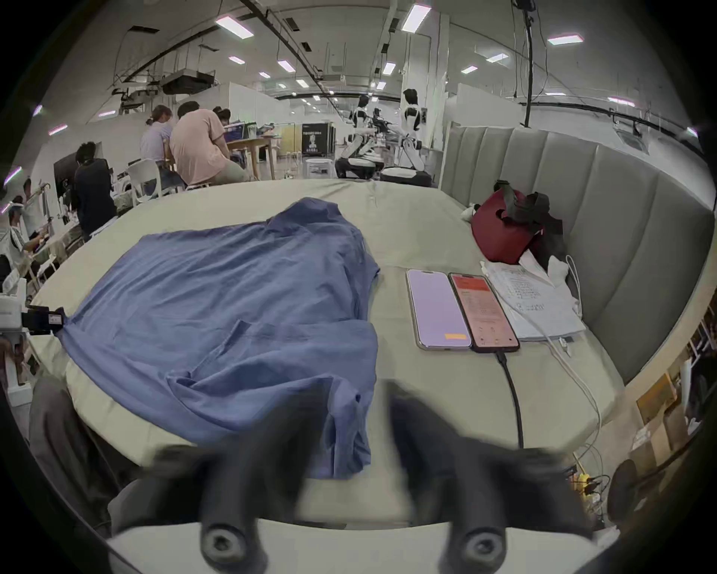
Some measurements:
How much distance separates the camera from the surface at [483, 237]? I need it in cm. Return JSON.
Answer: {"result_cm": 45.3}
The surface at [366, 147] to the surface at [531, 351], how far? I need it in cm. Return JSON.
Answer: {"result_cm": 409.1}
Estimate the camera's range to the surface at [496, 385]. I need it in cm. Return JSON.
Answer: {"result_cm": 19.5}
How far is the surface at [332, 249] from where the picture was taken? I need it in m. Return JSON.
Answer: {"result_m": 0.370}
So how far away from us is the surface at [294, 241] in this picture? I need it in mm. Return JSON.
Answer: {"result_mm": 401}
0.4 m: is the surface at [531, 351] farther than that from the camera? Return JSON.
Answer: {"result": false}
